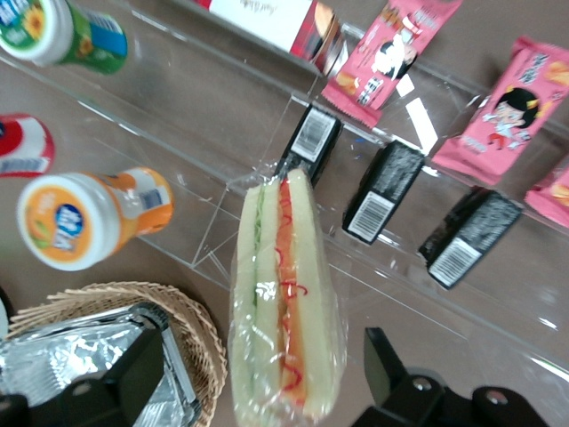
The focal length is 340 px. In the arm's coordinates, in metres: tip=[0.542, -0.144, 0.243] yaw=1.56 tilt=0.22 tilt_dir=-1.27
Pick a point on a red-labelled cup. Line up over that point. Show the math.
Red-labelled cup: at (22, 147)
Where the gripper would land: (279, 306)
Gap right in the picture ≈ -0.201 m
Gap up in the picture ≈ 0.086 m
Picture right, in the arm's axes = (cos(yaw), sin(yaw)) = (cos(1.56), sin(1.56)) = (0.011, 1.000)
Picture up, in the arm's axes = (-sin(yaw), cos(yaw)) = (-1.000, 0.011)
Move = gap right × picture right + gap up × picture up = -0.201 × (0.011, 1.000) + 0.086 × (-1.000, 0.011) = (-0.088, -0.200) m
Goal = tip + move = (0.542, -0.144) + (-0.088, -0.200) = (0.454, -0.344) m
Distance to move = √((-0.088)² + (-0.200)²) = 0.219 m
Lined up before moving (within 0.02 m)? 0.219 ≥ 0.02, so no
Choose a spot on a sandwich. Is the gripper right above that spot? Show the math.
Sandwich: at (283, 298)
Where the gripper would land: (279, 306)
Gap right in the picture ≈ 0.001 m
Gap up in the picture ≈ 0.002 m
Picture right, in the arm's axes = (cos(yaw), sin(yaw)) = (cos(1.56), sin(1.56)) = (0.011, 1.000)
Picture up, in the arm's axes = (-sin(yaw), cos(yaw)) = (-1.000, 0.011)
Move = gap right × picture right + gap up × picture up = 0.001 × (0.011, 1.000) + 0.002 × (-1.000, 0.011) = (-0.002, 0.001) m
Goal = tip + move = (0.542, -0.144) + (-0.002, 0.001) = (0.540, -0.143) m
Distance to move = √((-0.002)² + 0.001²) = 0.002 m
Lined up (within 0.02 m)? 0.002 < 0.02, so yes
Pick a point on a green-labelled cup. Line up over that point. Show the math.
Green-labelled cup: at (67, 36)
Where the gripper would land: (279, 306)
Gap right in the picture ≈ -0.167 m
Gap up in the picture ≈ 0.163 m
Picture right, in the arm's axes = (cos(yaw), sin(yaw)) = (cos(1.56), sin(1.56)) = (0.011, 1.000)
Picture up, in the arm's axes = (-sin(yaw), cos(yaw)) = (-1.000, 0.011)
Move = gap right × picture right + gap up × picture up = -0.167 × (0.011, 1.000) + 0.163 × (-1.000, 0.011) = (-0.165, -0.165) m
Goal = tip + move = (0.542, -0.144) + (-0.165, -0.165) = (0.377, -0.309) m
Distance to move = √((-0.165)² + (-0.165)²) = 0.233 m
Lined up before moving (within 0.02 m)? 0.233 ≥ 0.02, so no
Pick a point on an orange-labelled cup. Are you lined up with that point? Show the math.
Orange-labelled cup: at (93, 218)
Where the gripper would land: (279, 306)
Gap right in the picture ≈ -0.101 m
Gap up in the picture ≈ 0.046 m
Picture right, in the arm's axes = (cos(yaw), sin(yaw)) = (cos(1.56), sin(1.56)) = (0.011, 1.000)
Picture up, in the arm's axes = (-sin(yaw), cos(yaw)) = (-1.000, 0.011)
Move = gap right × picture right + gap up × picture up = -0.101 × (0.011, 1.000) + 0.046 × (-1.000, 0.011) = (-0.047, -0.100) m
Goal = tip + move = (0.542, -0.144) + (-0.047, -0.100) = (0.495, -0.244) m
Distance to move = √((-0.047)² + (-0.100)²) = 0.110 m
Lined up (within 0.02 m)? 0.110 ≥ 0.02, so no
